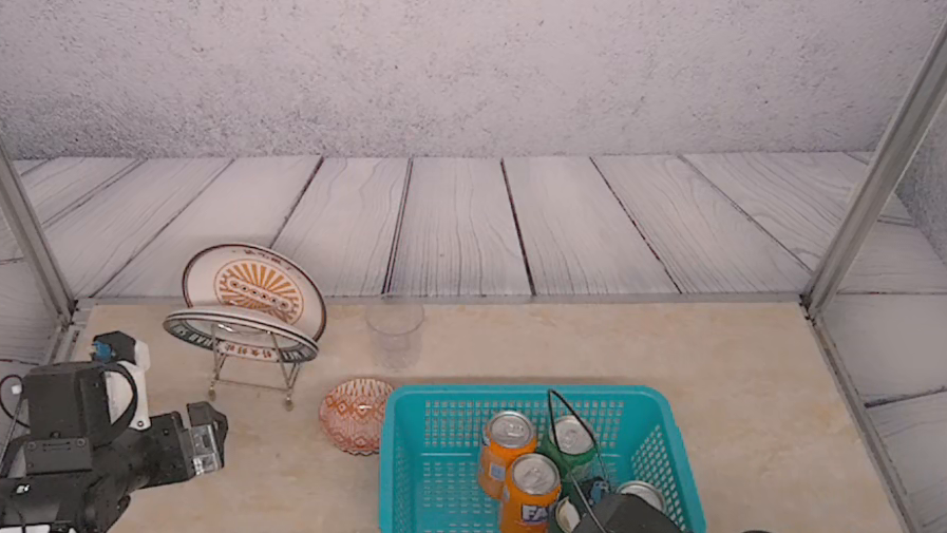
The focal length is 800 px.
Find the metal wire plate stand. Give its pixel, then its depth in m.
(268, 360), 1.109 m
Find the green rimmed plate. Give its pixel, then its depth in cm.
(224, 330), 102.6 cm
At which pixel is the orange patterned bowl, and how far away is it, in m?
(351, 411), 1.077 m
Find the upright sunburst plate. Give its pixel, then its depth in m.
(242, 277), 1.055 m
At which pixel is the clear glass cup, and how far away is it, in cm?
(396, 342), 115.5 cm
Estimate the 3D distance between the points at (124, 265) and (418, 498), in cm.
58.9
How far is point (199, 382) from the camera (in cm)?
113.2
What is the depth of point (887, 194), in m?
1.09
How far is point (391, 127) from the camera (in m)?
1.04
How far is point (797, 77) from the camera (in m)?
0.99
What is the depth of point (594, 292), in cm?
126.9
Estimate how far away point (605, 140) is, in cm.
105.4
